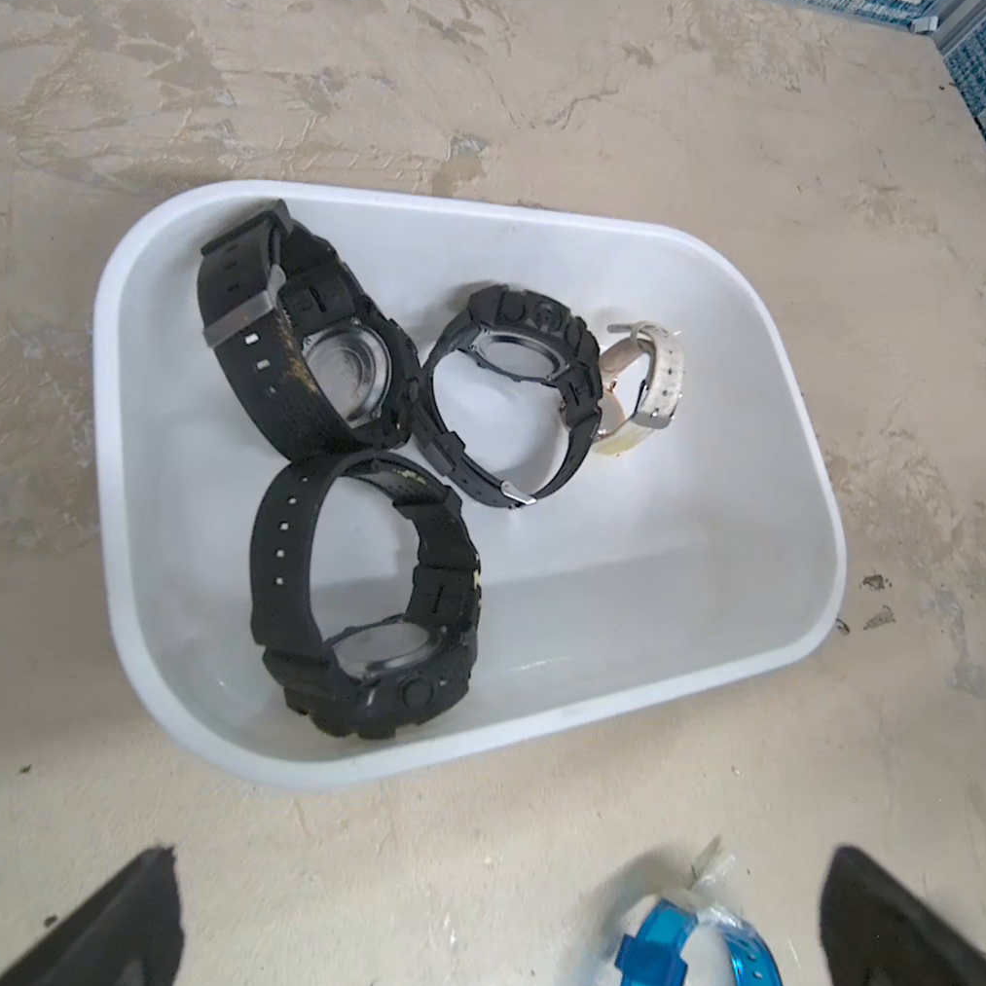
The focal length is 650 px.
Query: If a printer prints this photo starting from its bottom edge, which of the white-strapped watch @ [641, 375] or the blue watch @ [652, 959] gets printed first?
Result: The blue watch
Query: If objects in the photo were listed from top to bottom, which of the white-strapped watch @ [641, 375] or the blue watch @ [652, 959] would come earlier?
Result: The white-strapped watch
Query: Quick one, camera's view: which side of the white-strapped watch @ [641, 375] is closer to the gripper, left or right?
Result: Left
